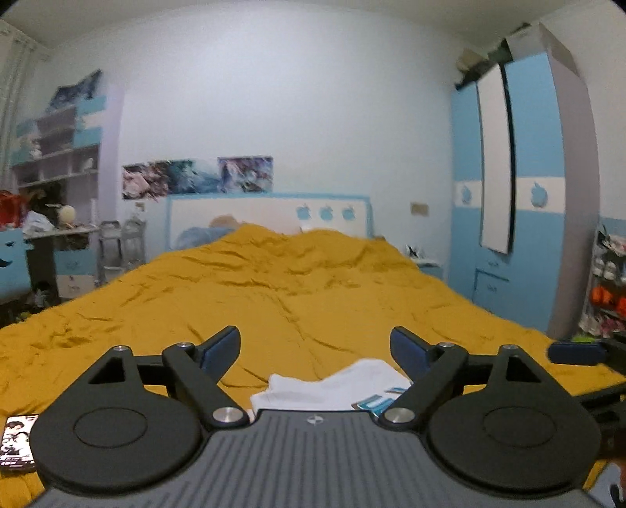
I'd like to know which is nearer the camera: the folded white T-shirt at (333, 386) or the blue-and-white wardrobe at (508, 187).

It's the folded white T-shirt.

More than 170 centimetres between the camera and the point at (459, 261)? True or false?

true

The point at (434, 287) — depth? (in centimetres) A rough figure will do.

Roughly 120 centimetres.

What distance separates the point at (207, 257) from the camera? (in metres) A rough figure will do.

1.50 metres or so.

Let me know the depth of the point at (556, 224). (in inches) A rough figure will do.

That's 48 inches.

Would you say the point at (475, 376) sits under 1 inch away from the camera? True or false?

false

